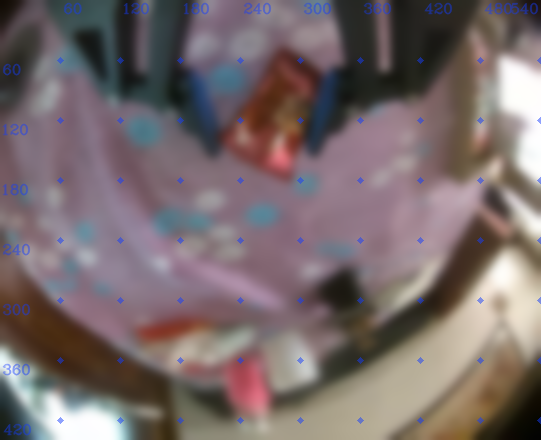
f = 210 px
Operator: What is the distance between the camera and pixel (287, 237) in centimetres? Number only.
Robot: 20.1
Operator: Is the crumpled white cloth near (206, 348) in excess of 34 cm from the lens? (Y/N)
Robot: N
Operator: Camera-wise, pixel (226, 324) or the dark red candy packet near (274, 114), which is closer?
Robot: dark red candy packet near (274, 114)
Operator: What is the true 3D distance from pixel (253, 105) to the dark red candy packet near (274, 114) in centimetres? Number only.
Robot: 1.1
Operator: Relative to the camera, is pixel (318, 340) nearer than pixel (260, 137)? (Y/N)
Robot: N
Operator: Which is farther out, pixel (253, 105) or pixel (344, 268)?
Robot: pixel (344, 268)
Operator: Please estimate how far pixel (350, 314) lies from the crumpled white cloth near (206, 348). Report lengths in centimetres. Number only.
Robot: 18.9
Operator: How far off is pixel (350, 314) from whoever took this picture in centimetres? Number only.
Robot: 22.4
